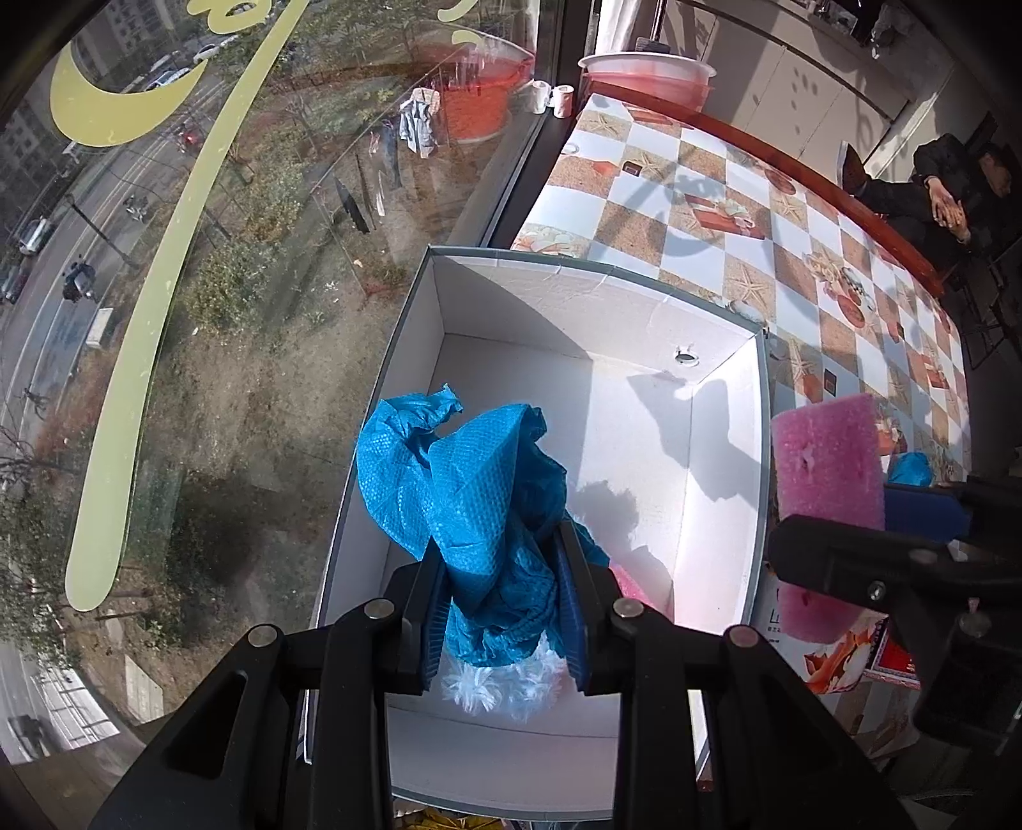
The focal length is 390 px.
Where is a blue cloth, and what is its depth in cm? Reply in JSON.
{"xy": [484, 491], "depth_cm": 9.5}
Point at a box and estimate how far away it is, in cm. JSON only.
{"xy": [647, 382], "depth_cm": 28.1}
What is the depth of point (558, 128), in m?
0.89
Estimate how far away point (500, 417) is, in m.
0.11
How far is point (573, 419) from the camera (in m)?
0.27
